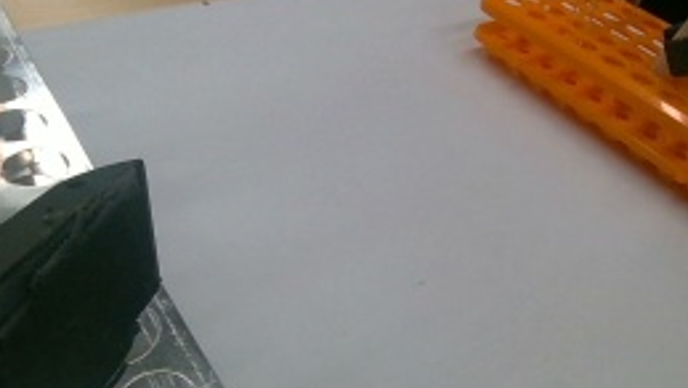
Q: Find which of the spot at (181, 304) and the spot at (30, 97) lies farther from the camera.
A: The spot at (181, 304)
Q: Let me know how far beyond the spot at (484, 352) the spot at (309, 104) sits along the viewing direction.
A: Around 114 mm
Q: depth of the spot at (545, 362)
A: Around 248 mm
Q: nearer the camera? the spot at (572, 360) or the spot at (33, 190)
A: The spot at (33, 190)
